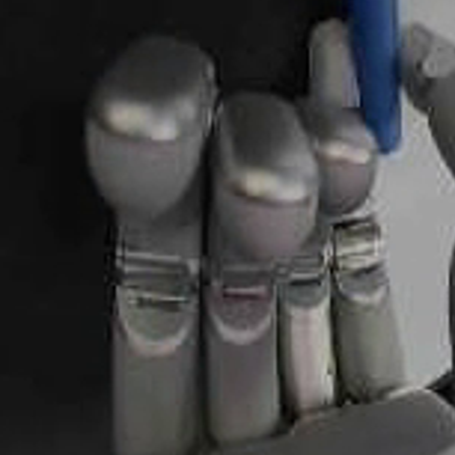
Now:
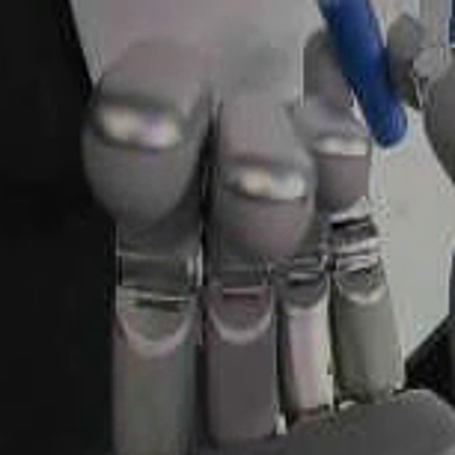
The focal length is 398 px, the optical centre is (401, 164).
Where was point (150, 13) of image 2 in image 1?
out of view
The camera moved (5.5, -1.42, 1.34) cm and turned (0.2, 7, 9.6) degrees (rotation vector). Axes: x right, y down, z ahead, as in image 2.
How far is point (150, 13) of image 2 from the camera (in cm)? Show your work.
In image 1: out of view, so can't triangulate
Estimated depth ≈ 10.5 cm
